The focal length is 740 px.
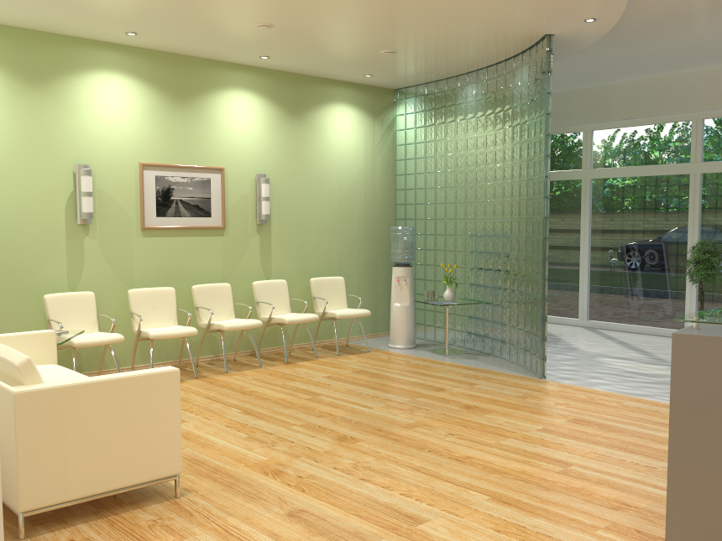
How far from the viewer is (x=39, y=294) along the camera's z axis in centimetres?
722

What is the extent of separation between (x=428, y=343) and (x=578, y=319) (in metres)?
2.86

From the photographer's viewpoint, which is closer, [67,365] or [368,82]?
[67,365]

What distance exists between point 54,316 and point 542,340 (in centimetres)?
470

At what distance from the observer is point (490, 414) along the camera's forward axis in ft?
19.6

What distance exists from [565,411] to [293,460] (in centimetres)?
246

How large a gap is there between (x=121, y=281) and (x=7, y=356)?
3.94 m

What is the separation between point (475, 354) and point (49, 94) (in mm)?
5308

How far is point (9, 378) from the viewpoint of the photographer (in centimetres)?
391

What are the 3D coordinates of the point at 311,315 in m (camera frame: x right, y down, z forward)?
(-0.56, 0.52, 8.50)

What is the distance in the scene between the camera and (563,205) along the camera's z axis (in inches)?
443

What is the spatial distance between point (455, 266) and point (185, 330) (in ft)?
10.6

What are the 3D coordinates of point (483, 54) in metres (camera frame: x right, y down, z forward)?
(1.31, -2.31, 7.97)

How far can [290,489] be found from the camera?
433cm

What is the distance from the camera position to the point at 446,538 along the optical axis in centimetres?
363

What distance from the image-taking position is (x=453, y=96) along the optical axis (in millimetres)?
9223

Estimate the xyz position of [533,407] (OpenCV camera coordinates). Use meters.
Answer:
(1.46, 1.15, 6.22)

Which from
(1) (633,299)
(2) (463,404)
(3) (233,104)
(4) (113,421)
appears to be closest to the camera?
(4) (113,421)

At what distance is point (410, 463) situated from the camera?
15.7 feet

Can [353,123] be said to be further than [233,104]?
Yes

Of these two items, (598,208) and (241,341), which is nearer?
(241,341)

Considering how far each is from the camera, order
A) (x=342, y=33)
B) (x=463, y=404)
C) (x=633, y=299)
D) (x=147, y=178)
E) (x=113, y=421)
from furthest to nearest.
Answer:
1. (x=633, y=299)
2. (x=147, y=178)
3. (x=342, y=33)
4. (x=463, y=404)
5. (x=113, y=421)

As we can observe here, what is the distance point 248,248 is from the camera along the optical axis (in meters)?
8.72
